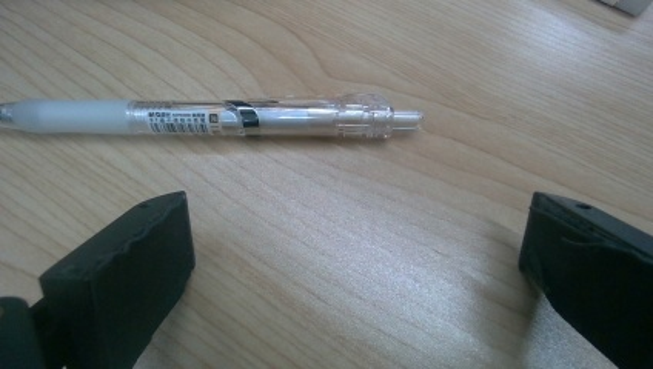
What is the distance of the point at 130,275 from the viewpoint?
2.41 inches

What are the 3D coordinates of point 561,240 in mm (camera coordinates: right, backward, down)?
(50, -71, 12)

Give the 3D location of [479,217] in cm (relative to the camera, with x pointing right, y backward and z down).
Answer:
(4.7, -10.3, 1.0)

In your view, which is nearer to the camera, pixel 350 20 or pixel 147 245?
pixel 147 245

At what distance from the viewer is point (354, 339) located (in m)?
0.088

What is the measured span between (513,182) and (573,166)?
0.88 inches

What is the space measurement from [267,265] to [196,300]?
21mm

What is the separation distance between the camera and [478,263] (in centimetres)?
9.7

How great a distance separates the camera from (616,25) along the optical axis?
0.140m

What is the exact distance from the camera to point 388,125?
11.0cm

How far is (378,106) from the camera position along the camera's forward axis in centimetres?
11.3

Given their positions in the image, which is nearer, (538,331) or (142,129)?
(538,331)

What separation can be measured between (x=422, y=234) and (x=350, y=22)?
96 mm

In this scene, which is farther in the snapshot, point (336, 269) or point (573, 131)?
point (573, 131)

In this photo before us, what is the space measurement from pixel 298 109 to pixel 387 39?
0.186 ft

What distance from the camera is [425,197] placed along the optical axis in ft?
0.347

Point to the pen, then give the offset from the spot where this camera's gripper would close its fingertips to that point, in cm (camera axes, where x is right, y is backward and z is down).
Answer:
(233, 117), offset (-3.9, 0.4, -2.8)

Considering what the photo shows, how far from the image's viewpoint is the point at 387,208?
0.342 ft
